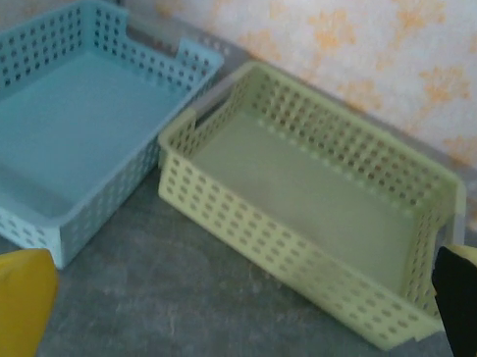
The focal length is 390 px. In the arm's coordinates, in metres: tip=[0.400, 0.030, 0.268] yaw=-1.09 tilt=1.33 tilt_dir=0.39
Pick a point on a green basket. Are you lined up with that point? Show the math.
Green basket: at (313, 191)
Where the gripper would land if lowered vertically: below the picture
Offset right in the picture ~ 0.176 m
Offset up in the picture ~ 0.260 m
Picture right, in the arm's axes = (cos(yaw), sin(yaw)) = (cos(-1.09), sin(-1.09)) = (0.462, -0.887)
Picture up, in the arm's axes = (-sin(yaw), cos(yaw)) = (0.887, 0.462)
Move = offset right * picture right + offset up * picture up = 0.176 * (0.462, -0.887) + 0.260 * (0.887, 0.462) = (0.312, -0.036) m
Goal = tip + move = (0.400, 0.030) + (0.312, -0.036) = (0.712, -0.006) m
Distance to move = sqrt(0.312**2 + (-0.036)**2) = 0.314 m
Lined up (within 0.02 m)? 0.314 >= 0.02, so no
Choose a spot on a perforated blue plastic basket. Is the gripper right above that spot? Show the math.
Perforated blue plastic basket: at (49, 112)
Where the gripper would land if lowered vertically: below the picture
Offset right in the picture ~ -0.148 m
Offset up in the picture ~ 0.296 m
Picture right, in the arm's axes = (cos(yaw), sin(yaw)) = (cos(-1.09), sin(-1.09)) = (0.462, -0.887)
Picture up, in the arm's axes = (-sin(yaw), cos(yaw)) = (0.887, 0.462)
Move = offset right * picture right + offset up * picture up = -0.148 * (0.462, -0.887) + 0.296 * (0.887, 0.462) = (0.194, 0.268) m
Goal = tip + move = (0.400, 0.030) + (0.194, 0.268) = (0.594, 0.298) m
Distance to move = sqrt(0.194**2 + 0.268**2) = 0.331 m
Lined up (within 0.02 m)? 0.331 >= 0.02, so no
